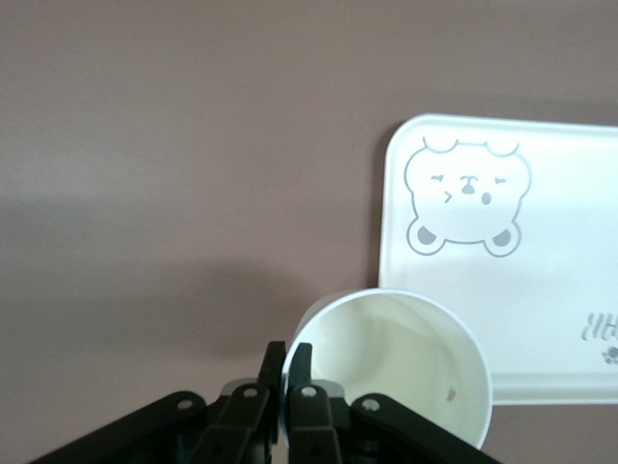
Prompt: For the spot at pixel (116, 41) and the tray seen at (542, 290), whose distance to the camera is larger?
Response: the tray seen at (542, 290)

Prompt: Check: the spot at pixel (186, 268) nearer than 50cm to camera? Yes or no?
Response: yes

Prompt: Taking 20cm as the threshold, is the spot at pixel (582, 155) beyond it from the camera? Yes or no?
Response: yes

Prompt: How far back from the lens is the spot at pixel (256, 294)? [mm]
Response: 282mm

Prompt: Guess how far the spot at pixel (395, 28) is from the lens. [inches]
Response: 10.8in

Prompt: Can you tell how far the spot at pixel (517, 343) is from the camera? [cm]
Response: 30.3cm

